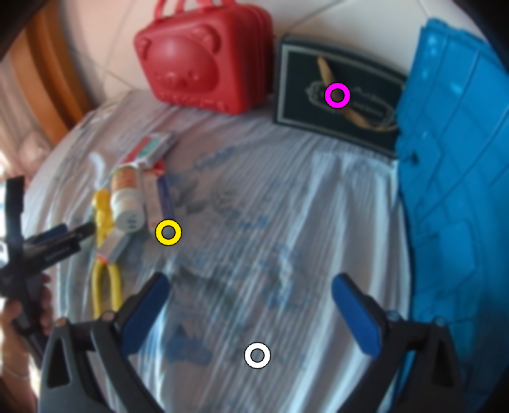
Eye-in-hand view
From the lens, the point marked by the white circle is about 18 centimeters away.
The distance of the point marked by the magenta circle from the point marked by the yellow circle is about 32 centimeters.
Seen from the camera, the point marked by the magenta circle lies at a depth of 24 centimeters.
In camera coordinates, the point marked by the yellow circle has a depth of 24 centimeters.
